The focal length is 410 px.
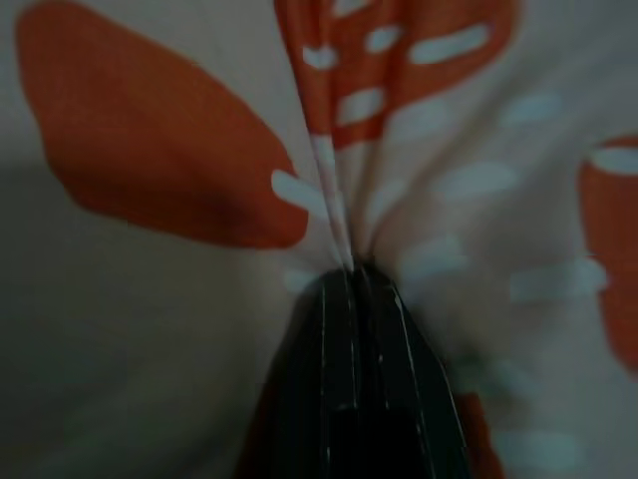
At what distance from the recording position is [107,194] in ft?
0.259

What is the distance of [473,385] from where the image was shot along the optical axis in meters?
0.078

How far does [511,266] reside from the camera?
87 millimetres

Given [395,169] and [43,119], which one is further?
[395,169]

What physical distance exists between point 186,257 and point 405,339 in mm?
47

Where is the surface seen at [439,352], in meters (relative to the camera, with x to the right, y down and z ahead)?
(0.024, 0.023, 0.084)

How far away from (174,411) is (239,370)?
0.014 meters

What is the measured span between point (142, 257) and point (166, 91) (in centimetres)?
3.4

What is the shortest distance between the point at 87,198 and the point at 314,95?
0.175ft

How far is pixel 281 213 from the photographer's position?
3.59 inches

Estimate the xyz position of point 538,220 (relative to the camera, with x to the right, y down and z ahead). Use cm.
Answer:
(4.6, -0.4, 8.8)

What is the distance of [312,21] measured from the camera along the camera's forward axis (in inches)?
3.85

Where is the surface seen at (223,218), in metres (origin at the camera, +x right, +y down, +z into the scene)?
(-0.021, -0.005, 0.088)

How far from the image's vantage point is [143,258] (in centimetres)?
8.1

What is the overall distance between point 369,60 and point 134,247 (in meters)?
0.068

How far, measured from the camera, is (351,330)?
7.5 centimetres

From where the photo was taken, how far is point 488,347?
82 mm

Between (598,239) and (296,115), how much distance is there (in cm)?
7.0

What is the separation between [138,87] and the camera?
3.23 inches
